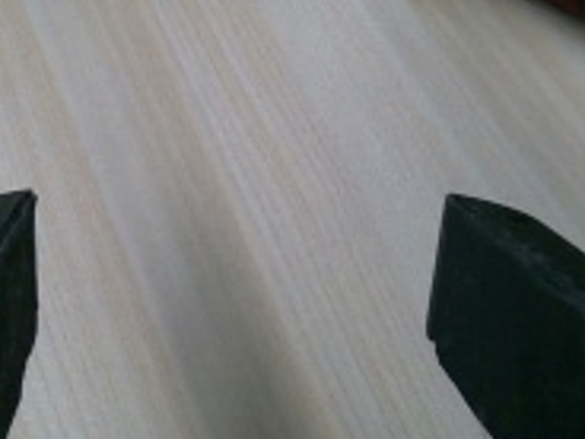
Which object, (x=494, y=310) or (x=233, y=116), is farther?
(x=233, y=116)

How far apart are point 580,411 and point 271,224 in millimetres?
99

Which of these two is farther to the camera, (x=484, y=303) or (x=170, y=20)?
(x=170, y=20)

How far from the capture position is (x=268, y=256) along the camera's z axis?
166mm

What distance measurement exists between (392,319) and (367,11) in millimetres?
80

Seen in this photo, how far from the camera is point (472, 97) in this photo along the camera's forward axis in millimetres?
182

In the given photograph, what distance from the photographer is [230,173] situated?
171 millimetres

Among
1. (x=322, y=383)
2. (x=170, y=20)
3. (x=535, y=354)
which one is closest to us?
(x=535, y=354)

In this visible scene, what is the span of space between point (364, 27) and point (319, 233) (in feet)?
0.188

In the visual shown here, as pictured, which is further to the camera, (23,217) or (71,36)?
(71,36)

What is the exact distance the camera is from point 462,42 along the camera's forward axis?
0.608 ft

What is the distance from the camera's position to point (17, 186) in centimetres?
16.5

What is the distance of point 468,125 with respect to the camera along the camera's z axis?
17.9 cm

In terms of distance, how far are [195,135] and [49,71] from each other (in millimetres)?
43

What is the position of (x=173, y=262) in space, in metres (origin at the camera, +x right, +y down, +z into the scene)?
(-0.029, 0.010, 0.164)

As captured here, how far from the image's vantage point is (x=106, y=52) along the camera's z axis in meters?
0.176

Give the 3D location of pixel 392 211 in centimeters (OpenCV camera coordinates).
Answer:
(2.3, -0.2, 17.2)

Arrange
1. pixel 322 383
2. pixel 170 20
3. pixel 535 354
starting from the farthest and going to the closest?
pixel 170 20, pixel 322 383, pixel 535 354

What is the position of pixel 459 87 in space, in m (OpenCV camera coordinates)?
(0.041, -0.033, 0.182)

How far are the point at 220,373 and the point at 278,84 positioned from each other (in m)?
0.073

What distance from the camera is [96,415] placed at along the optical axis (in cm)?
15.3

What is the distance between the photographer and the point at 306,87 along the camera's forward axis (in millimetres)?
179

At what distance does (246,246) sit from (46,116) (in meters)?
0.062
